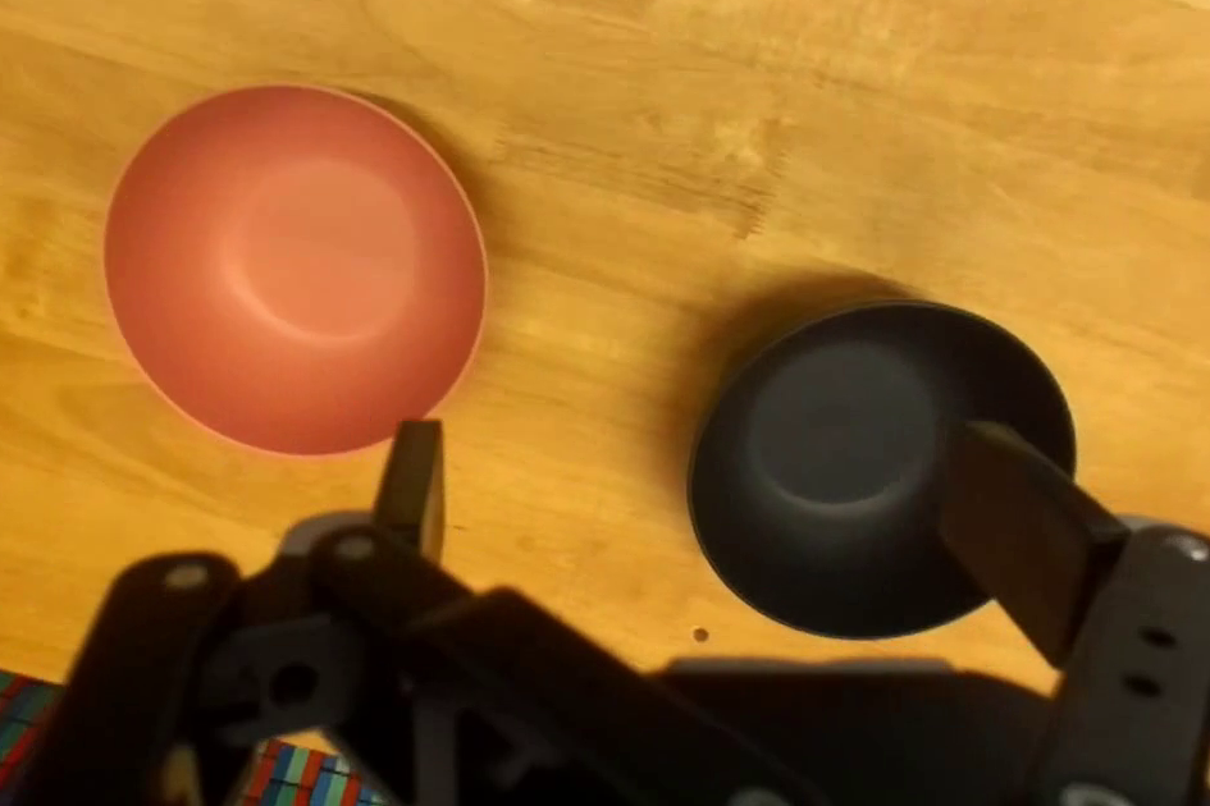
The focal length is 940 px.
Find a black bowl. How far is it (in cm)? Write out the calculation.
Location: (836, 417)
Endpoints: (774, 617), (975, 314)
Apparent span = √((975 - 774)² + (617 - 314)²) = 364 px
Physical span ≈ 17.3 cm
Distance from the camera = focal length · physical span / apparent span = 940 · 17.3 / 364 = 44.7 cm
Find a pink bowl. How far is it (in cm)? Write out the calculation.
Location: (295, 255)
Endpoints: (295, 86), (295, 454)
Apparent span = 454 - 86 = 368 px
Physical span ≈ 16.8 cm
Distance from the camera = focal length · physical span / apparent span = 940 · 16.8 / 368 = 42.9 cm
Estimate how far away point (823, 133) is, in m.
0.440
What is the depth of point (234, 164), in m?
0.442
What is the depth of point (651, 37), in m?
0.430
